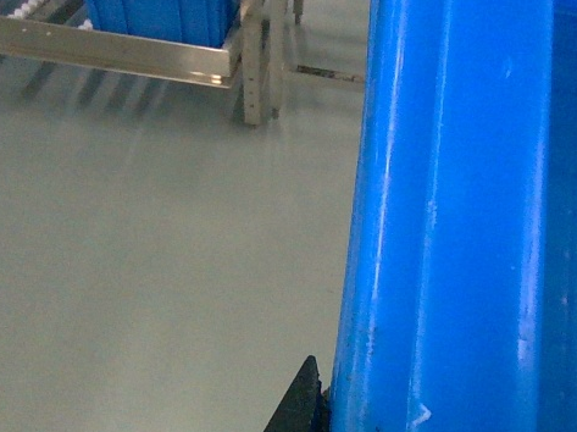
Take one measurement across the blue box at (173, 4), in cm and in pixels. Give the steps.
Real size: about 34.0 cm
Endpoints: (86, 4), (237, 4)
Apparent size = 237 - 86 = 151 px
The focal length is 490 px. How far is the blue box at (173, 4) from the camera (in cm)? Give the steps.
Depth = focal length * real size / apparent size = 490 * 34.0 / 151 = 110.3 cm
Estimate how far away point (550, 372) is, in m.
0.221
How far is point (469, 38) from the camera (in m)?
0.067
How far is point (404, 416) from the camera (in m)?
0.067
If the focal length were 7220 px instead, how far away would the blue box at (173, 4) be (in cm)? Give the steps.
Depth = focal length * real size / apparent size = 7220 * 34.0 / 151 = 1625.7 cm
